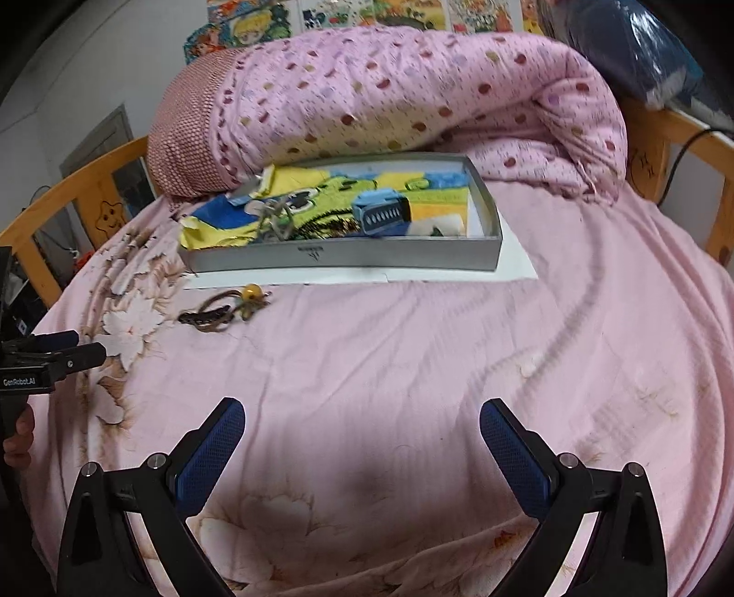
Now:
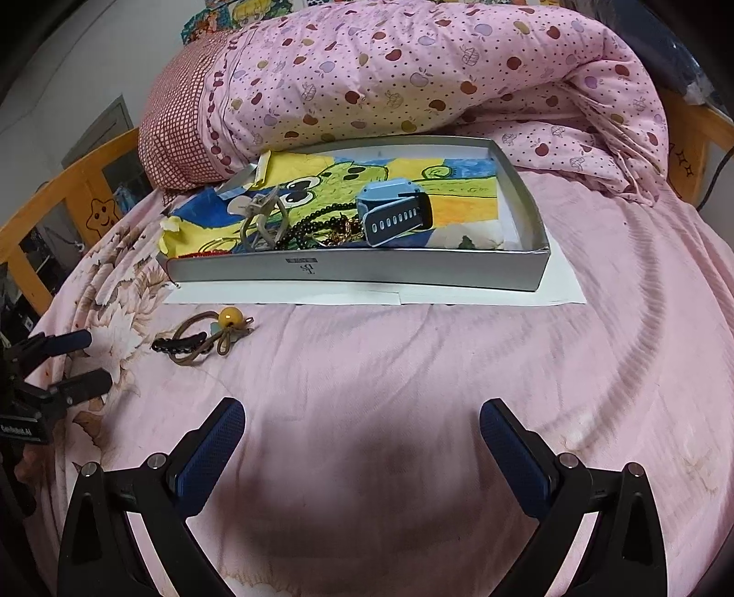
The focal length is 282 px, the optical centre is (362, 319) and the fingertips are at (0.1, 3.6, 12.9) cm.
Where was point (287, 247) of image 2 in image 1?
[297, 240]
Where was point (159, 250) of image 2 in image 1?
[179, 244]
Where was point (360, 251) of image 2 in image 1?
[357, 240]
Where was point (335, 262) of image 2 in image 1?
[337, 250]
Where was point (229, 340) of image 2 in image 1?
[250, 309]
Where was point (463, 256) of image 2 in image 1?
[434, 242]
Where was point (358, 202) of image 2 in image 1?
[353, 206]
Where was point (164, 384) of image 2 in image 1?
[191, 347]
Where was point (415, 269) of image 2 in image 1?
[399, 254]
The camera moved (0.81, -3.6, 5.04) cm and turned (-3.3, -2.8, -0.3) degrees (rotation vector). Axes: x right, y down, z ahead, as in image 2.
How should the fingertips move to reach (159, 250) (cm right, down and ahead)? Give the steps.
Match in image 1: (179, 244)
Lens distortion: too large to triangulate
Depth ≈ 23.6 cm
Right of the camera ≈ -21.5 cm
Down from the camera ≈ -7.3 cm
From the fingertips = (right, down, depth) − fingertips = (-21.5, -7.3, 23.6) − (0.1, 3.6, 12.9) = (-21.6, -10.9, 10.7) cm
Between the fingers? no
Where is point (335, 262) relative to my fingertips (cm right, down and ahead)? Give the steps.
Match in image 1: (337, 250)
Lens distortion: too large to triangulate
Depth ≈ 18.4 cm
Right of the camera = (x − centre x) × depth ÷ focal length = (335 − 362) × 18.4 ÷ 282 = -1.8 cm
Down from the camera = (y − centre y) × depth ÷ focal length = (262 − 319) × 18.4 ÷ 282 = -3.7 cm
From the fingertips = (right, down, depth) − fingertips = (-1.8, -3.7, 18.4) − (0.1, 3.6, 12.9) = (-1.9, -7.3, 5.5) cm
Between the fingers? no
